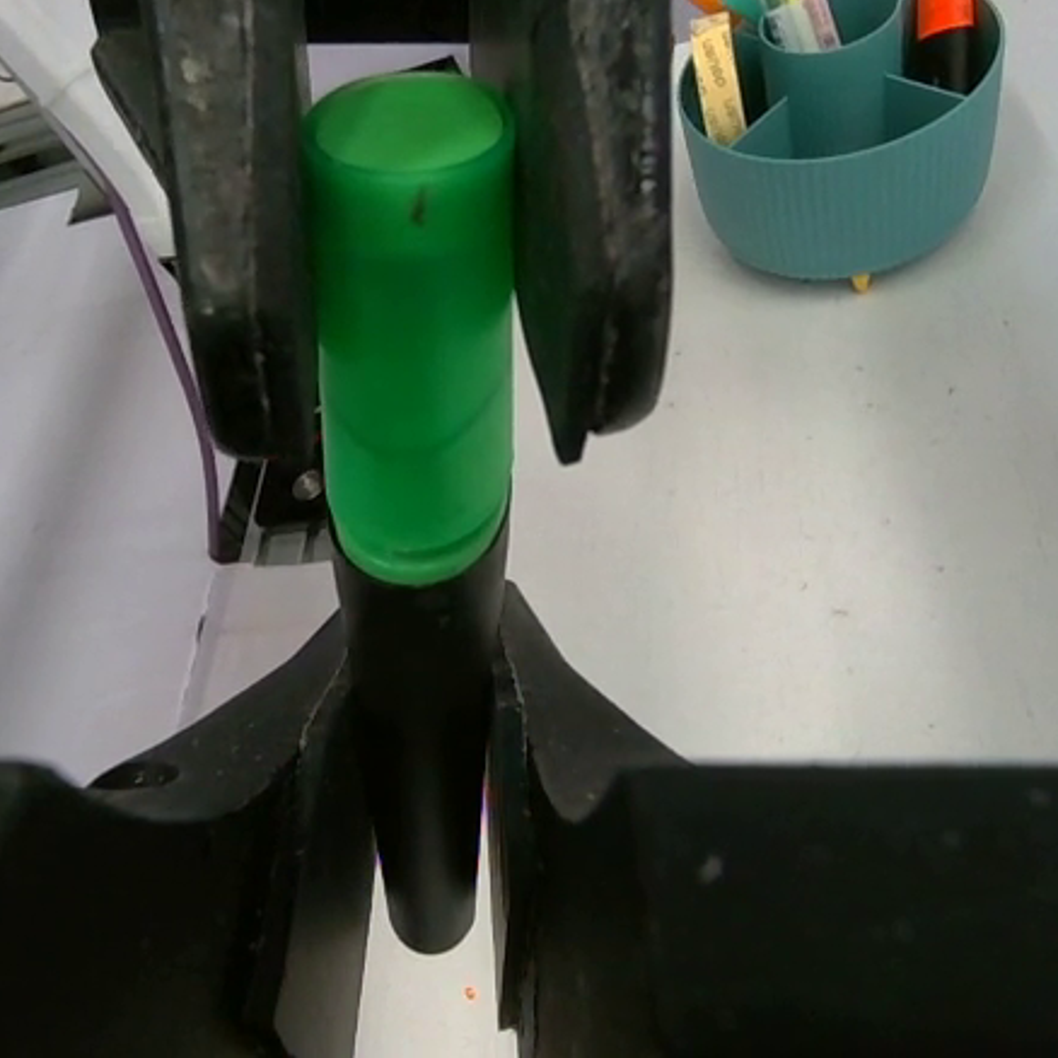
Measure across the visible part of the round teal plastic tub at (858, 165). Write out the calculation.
Actual span ≈ 13.8 cm
Edges: (691, 157), (998, 96)
Apparent span = √((998 - 691)² + (157 - 96)²) = 313 px
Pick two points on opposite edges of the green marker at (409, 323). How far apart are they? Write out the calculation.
Actual span ≈ 4.2 cm
Edges: (409, 76), (409, 585)
Apparent span = 585 - 76 = 509 px
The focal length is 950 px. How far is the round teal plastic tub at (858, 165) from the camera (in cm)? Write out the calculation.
Distance = focal length · actual span / apparent span = 950 · 13.8 / 313 = 41.9 cm
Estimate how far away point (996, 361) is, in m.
0.442
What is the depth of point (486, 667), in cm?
9.9
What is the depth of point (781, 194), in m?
0.441
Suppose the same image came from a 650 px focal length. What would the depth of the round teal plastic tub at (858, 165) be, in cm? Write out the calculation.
Distance = focal length · actual span / apparent span = 650 · 13.8 / 313 = 28.7 cm
